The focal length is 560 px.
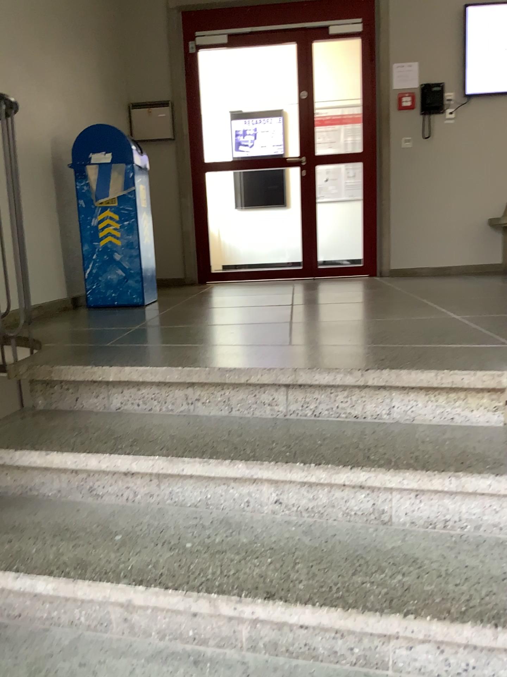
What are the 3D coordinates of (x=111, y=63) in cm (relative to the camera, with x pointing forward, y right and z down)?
(461, -116, -220)

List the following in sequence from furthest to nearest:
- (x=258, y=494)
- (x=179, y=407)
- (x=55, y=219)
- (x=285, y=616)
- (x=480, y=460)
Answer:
(x=55, y=219)
(x=179, y=407)
(x=258, y=494)
(x=480, y=460)
(x=285, y=616)

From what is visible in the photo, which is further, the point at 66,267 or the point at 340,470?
the point at 66,267

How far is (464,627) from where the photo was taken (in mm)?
1046

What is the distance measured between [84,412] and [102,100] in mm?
3348

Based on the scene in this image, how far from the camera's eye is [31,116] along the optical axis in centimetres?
311

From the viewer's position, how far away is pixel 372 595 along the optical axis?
3.68 feet

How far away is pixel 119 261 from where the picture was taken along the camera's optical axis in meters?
3.47

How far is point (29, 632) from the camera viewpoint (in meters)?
1.30

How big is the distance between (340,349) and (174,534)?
852 mm

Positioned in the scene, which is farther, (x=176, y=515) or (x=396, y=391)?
(x=396, y=391)

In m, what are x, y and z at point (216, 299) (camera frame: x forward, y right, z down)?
(3.61, -0.23, -0.21)

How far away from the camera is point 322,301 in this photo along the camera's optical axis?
3199 millimetres

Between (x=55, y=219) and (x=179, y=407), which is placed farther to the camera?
(x=55, y=219)

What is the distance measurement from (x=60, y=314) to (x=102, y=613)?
2.22 meters

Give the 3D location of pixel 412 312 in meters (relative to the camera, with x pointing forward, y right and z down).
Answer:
(2.66, 0.76, -0.09)

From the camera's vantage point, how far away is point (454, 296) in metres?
3.21

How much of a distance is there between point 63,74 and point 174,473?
305 cm

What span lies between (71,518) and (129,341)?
92 cm

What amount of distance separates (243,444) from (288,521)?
0.24m

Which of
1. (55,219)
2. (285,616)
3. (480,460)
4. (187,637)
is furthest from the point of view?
(55,219)

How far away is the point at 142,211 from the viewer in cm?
349

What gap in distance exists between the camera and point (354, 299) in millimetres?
3232
